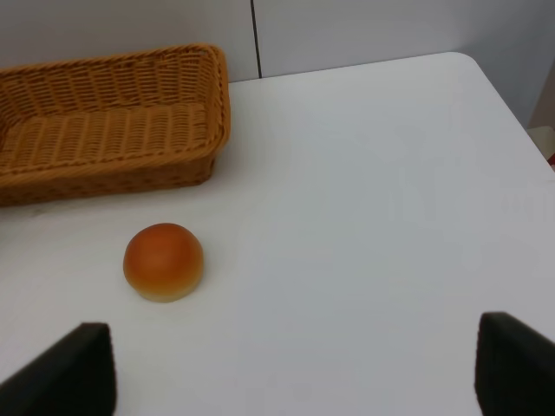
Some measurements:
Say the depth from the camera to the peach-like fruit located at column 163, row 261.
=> Approximately 0.422 m.
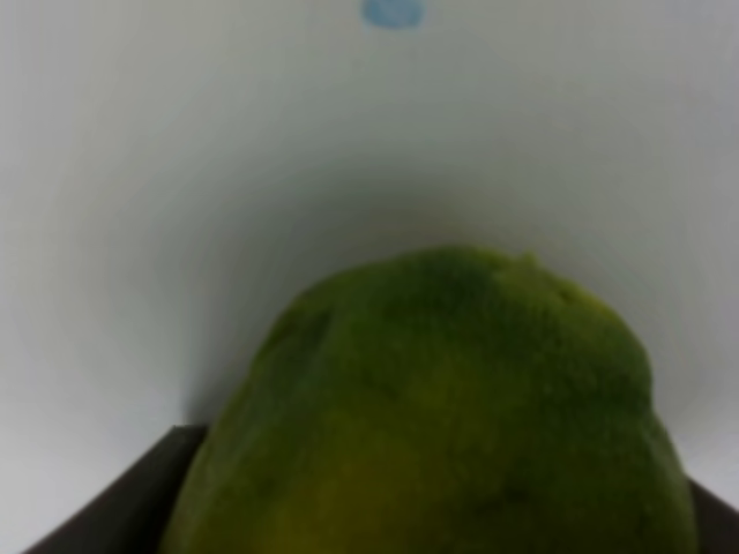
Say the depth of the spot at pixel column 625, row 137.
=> Approximately 0.106 m.
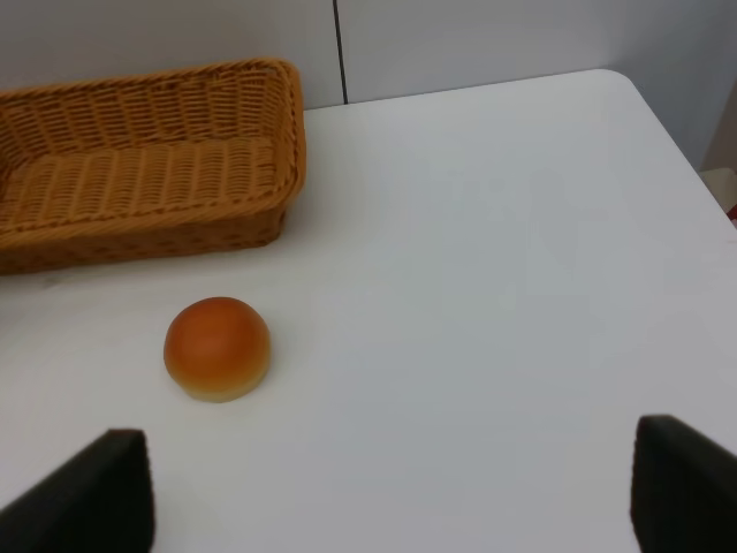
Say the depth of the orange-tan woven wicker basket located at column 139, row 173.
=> Approximately 0.604 m.
